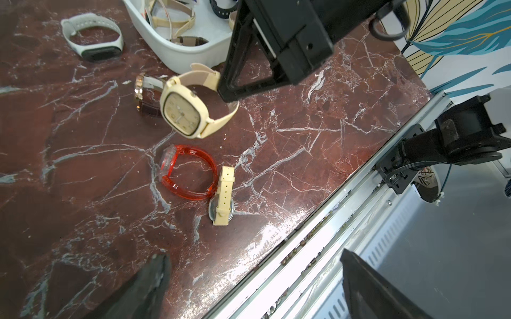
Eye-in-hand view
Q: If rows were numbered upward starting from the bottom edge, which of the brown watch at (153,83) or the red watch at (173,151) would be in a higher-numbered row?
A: the brown watch
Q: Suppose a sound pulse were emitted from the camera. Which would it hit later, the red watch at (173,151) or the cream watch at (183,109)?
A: the red watch
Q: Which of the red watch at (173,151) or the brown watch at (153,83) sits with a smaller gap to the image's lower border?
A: the red watch
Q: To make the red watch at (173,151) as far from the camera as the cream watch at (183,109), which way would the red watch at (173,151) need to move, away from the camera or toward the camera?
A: toward the camera
